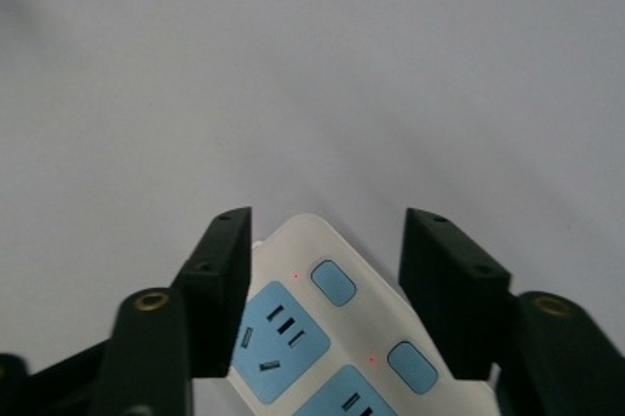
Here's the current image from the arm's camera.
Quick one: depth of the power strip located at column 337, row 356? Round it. 0.14 m
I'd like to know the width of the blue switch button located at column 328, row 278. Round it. 0.01 m
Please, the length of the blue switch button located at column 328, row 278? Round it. 0.02 m
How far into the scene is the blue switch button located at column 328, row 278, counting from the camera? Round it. 0.15 m
